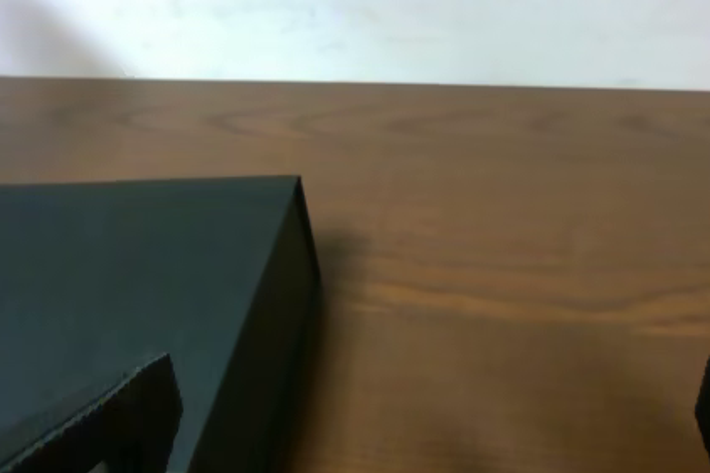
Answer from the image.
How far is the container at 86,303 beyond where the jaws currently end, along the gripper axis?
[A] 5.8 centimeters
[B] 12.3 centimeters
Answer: [B] 12.3 centimeters
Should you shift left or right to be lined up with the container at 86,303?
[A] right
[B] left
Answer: [B] left
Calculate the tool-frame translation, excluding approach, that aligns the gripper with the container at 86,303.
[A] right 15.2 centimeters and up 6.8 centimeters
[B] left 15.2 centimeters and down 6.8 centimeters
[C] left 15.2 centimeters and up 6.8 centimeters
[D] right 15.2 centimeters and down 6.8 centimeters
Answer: [B] left 15.2 centimeters and down 6.8 centimeters
